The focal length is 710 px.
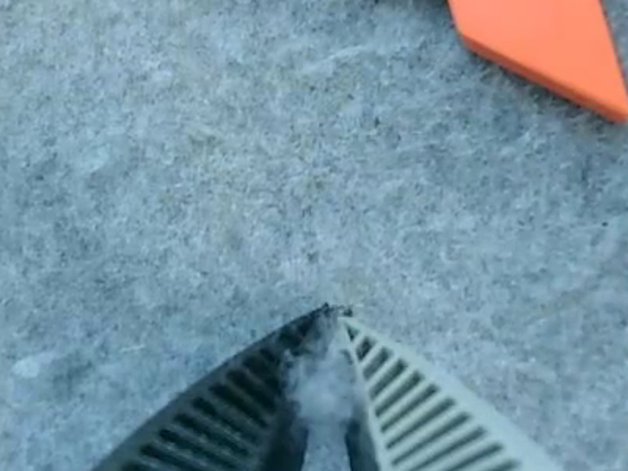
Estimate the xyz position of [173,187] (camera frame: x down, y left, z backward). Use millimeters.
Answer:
(-10, 30, -156)

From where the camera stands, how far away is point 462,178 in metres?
0.135

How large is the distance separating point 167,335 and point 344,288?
0.041 meters

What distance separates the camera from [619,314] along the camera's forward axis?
0.405 feet

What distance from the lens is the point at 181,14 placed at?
15.8 cm

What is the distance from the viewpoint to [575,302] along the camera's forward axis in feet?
0.414

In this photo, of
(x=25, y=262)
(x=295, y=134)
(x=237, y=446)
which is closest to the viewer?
(x=237, y=446)

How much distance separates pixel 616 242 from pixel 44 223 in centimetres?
12.3

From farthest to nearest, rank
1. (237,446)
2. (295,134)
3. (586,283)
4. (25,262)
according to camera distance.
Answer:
(25,262)
(295,134)
(586,283)
(237,446)

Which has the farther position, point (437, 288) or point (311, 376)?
point (437, 288)

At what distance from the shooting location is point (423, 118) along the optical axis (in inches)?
5.43

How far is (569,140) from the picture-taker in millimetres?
128

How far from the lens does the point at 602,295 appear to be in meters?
0.125

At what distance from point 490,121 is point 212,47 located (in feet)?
0.205

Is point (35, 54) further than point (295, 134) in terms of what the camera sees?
Yes

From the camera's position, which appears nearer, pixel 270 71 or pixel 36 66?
pixel 270 71

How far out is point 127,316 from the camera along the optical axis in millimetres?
158

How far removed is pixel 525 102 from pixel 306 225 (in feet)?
0.161

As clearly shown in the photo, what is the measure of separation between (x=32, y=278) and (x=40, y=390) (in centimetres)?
2.5

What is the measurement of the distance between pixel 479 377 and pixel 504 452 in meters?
0.046

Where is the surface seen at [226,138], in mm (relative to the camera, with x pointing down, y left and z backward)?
(-21, 19, -152)

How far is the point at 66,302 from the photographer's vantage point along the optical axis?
0.163m

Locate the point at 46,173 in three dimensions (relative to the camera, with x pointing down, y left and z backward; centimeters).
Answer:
(-1.4, 6.1, -16.7)
